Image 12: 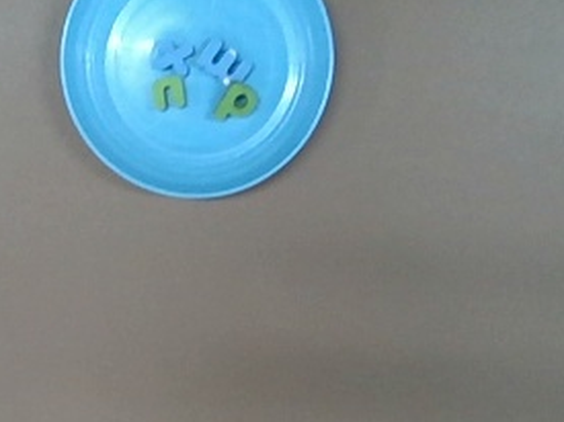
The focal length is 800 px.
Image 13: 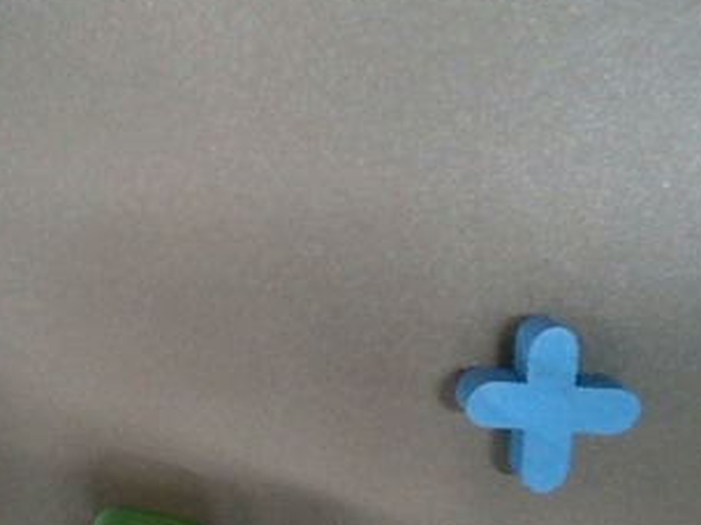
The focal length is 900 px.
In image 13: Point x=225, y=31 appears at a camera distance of 144 mm.
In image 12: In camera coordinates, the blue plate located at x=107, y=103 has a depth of 592 mm.
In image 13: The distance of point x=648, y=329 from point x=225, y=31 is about 89 mm.
